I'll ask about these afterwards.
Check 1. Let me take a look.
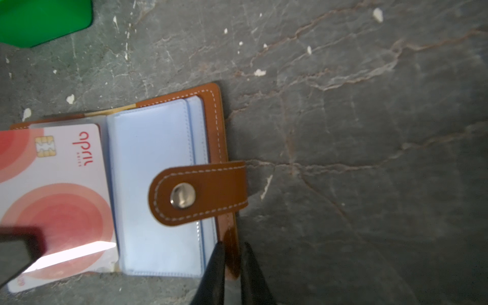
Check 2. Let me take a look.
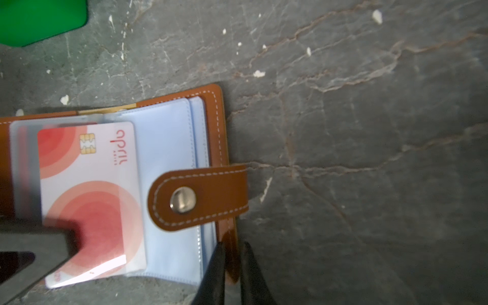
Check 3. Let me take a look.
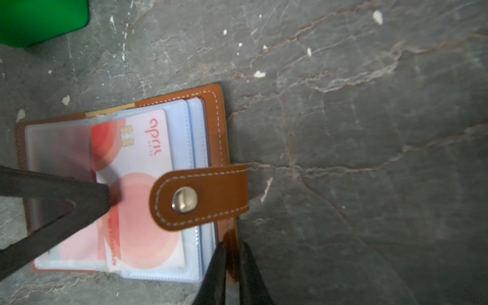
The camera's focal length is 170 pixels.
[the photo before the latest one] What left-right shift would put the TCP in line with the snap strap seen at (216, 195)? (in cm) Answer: Left 0.6 centimetres.
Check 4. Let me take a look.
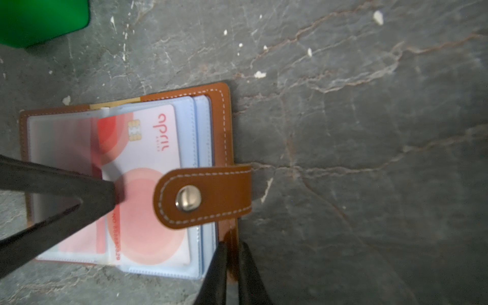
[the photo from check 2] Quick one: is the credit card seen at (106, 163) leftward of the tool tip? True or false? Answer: True.
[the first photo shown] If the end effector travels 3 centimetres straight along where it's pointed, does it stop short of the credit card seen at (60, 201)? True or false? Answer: False.
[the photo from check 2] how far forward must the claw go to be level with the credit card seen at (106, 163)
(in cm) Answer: 2.7 centimetres.
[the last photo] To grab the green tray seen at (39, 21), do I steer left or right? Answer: Left.
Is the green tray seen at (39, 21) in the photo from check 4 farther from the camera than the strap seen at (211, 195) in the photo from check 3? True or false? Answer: True.
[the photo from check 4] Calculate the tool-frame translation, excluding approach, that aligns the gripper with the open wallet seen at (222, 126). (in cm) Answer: Left 0.5 centimetres, then up 5.8 centimetres.
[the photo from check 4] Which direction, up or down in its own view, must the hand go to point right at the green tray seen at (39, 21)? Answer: Up.
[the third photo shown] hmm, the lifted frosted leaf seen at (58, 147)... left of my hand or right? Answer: Left.
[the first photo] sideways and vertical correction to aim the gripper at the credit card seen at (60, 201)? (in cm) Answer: Left 9.9 centimetres, then up 2.0 centimetres.
